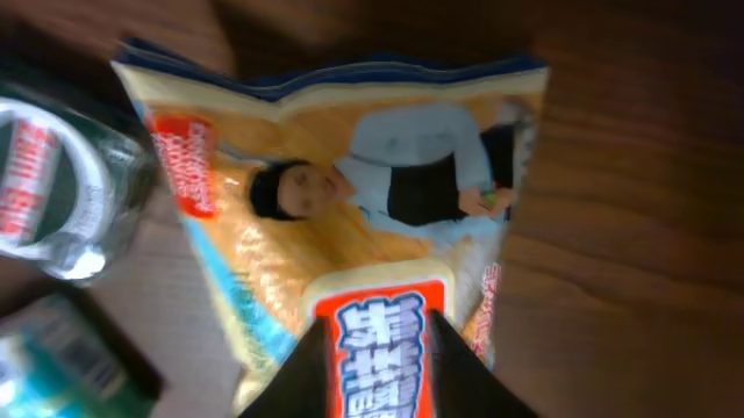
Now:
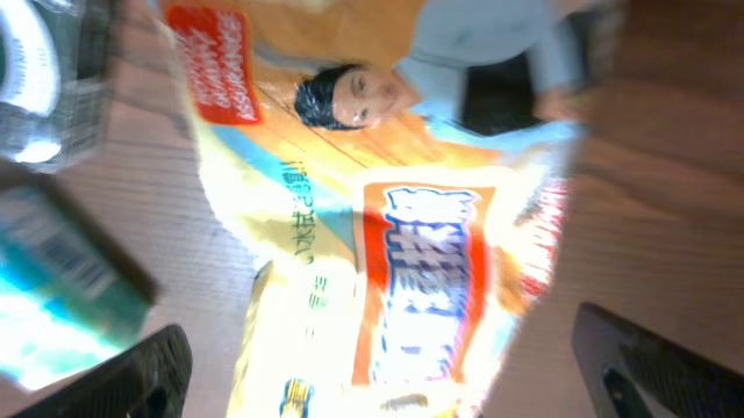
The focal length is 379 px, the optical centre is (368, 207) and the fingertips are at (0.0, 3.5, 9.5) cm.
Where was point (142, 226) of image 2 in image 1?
[158, 327]
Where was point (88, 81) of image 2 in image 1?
[133, 211]
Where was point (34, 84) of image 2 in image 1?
[95, 217]
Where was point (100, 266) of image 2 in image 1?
[113, 367]
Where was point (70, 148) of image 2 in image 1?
[110, 264]
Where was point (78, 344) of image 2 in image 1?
out of view
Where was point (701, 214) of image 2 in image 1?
[649, 307]
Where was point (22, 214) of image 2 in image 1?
[51, 320]
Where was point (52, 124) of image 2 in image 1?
[101, 247]
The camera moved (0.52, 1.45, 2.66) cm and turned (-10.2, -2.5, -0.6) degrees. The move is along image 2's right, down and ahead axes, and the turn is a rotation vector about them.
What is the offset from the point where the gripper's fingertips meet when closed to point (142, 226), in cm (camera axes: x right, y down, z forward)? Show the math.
Same point in image 1: (158, 327)
Lens distortion: small
Corrected for the turn = (158, 327) rotated by (10.2, 2.5, 0.6) degrees = (186, 252)
Parallax in x = 186 − 142 = 44 px
Pixels from centre = 186 − 368 = -182 px
Depth = (focal length × move right − pixels from centre × move ahead) ÷ parallax = (379 × 0.52 − (-182) × 2.66) ÷ 44 = (197.08 − (-484.12)) ÷ 44 = 681.2 ÷ 44 = 15.5 cm
Right of the camera = (x − centre x) × depth ÷ focal length = (142 − 368) × 15.5 ÷ 379 = -9.2 cm
Down from the camera = (y − centre y) × depth ÷ focal length = (226 − 207) × 15.5 ÷ 379 = 0.8 cm
Offset = (right, down, depth) − fingertips = (-9.2, 0.8, 15.5) − (0.0, 3.5, 9.5) = (-9.2, -2.7, 6.0) cm
Would closing now pinch that exact spot? no
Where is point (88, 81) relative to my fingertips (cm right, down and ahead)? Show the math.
Same point in image 1: (133, 211)
Lens distortion: small
Corrected for the turn = (133, 211) rotated by (10.2, 2.5, 0.6) degrees = (152, 141)
Parallax in x = 152 − 88 = 64 px
Pixels from centre = 152 − 368 = -216 px
Depth = (focal length × move right − pixels from centre × move ahead) ÷ parallax = (379 × 0.52 − (-216) × 2.66) ÷ 64 = (197.08 − (-574.56)) ÷ 64 = 771.64 ÷ 64 = 12.1 cm
Right of the camera ≈ -9.1 cm
Down from the camera ≈ -4.1 cm
Offset = (right, down, depth) − fingertips = (-9.1, -4.1, 12.1) − (0.0, 3.5, 9.5) = (-9.1, -7.6, 2.6) cm
Would closing now pinch that exact spot? no
